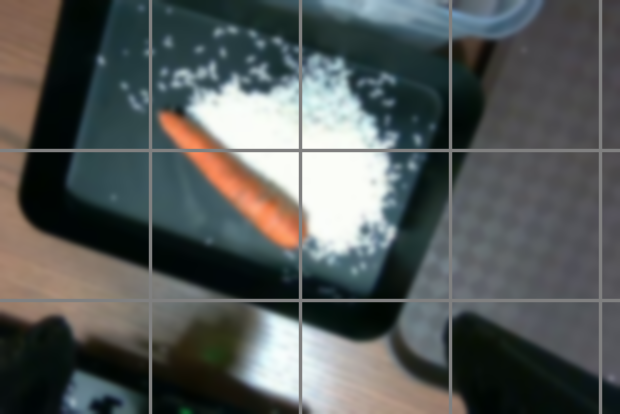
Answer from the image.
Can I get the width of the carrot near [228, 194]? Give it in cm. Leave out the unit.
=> 2.7
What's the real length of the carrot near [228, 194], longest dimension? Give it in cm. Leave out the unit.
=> 13.5
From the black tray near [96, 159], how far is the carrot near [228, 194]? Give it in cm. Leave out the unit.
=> 10.9
